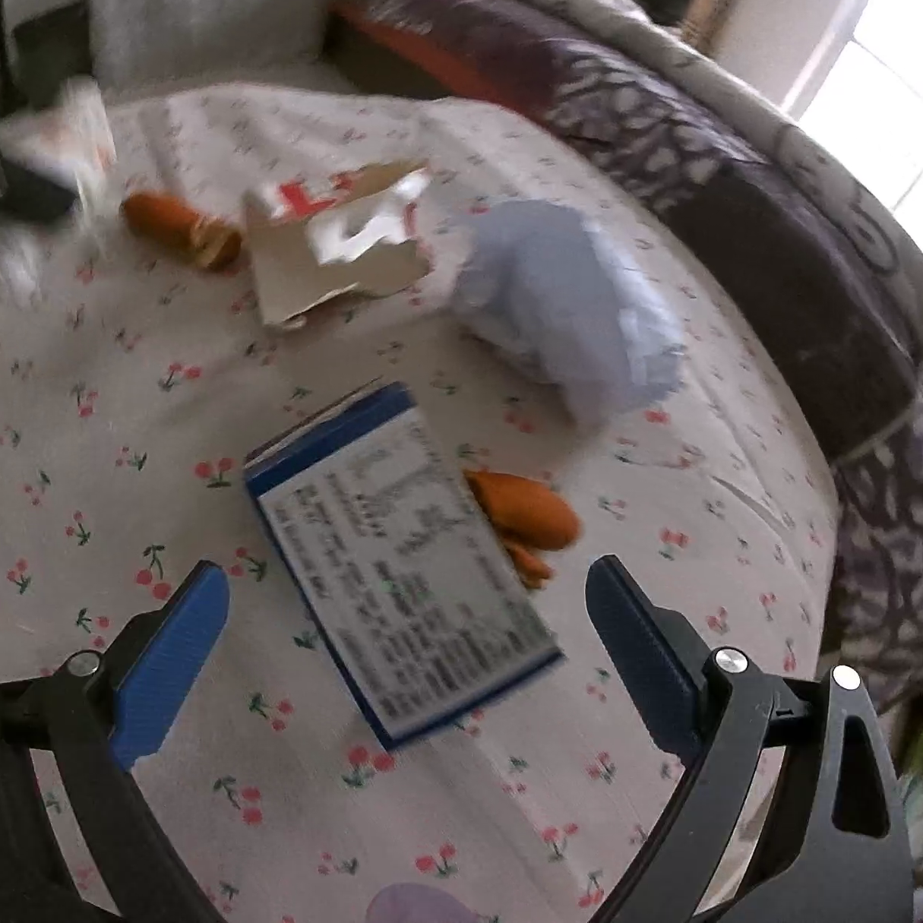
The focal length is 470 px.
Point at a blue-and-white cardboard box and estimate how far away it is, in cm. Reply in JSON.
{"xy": [394, 582], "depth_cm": 12.2}
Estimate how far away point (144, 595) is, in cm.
12.7
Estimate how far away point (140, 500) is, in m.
0.141
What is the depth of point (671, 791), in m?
0.123
